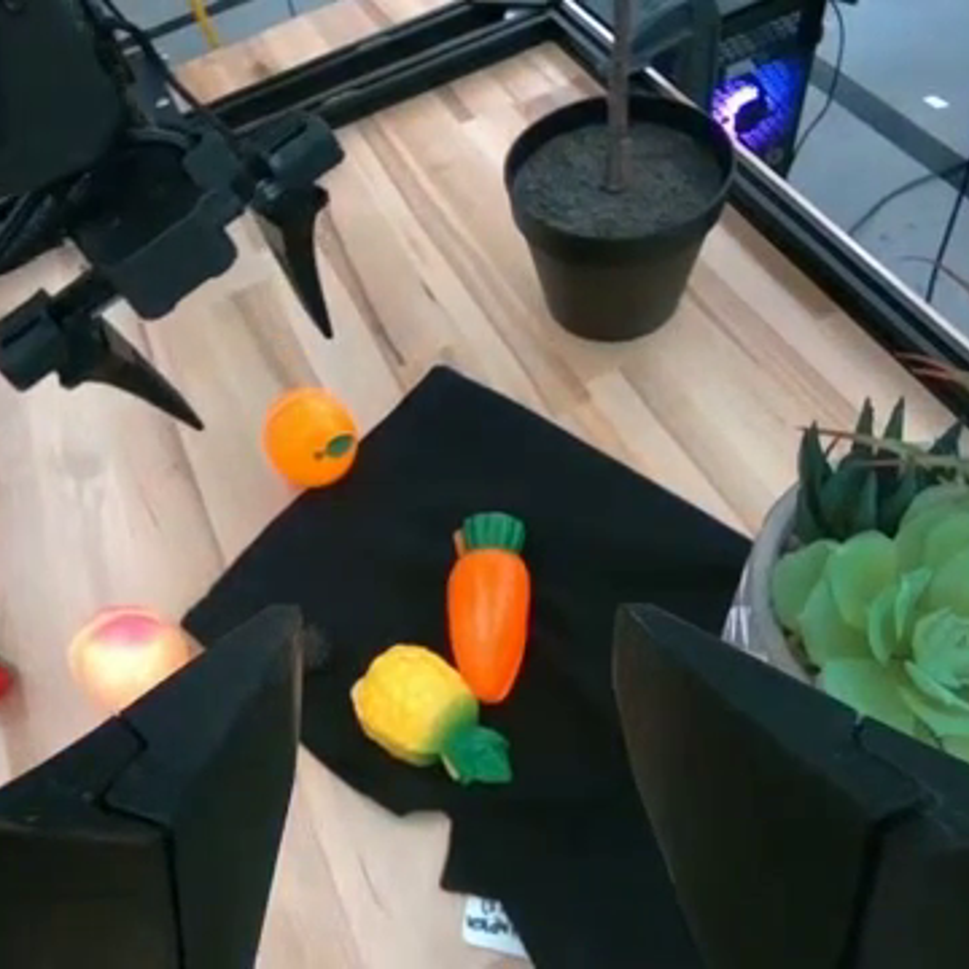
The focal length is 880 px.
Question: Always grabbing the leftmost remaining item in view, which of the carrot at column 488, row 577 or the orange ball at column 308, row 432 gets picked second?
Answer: The carrot.

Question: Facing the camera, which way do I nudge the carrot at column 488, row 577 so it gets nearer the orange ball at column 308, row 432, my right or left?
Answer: Right.

